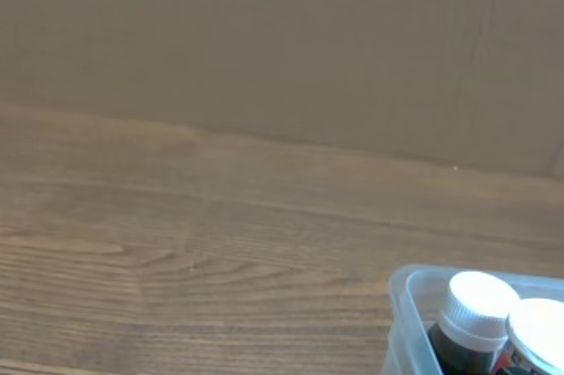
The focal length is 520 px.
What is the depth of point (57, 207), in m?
0.43
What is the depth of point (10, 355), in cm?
29.6
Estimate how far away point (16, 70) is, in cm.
59.4
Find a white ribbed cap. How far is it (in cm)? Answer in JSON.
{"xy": [483, 297], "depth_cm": 21.3}
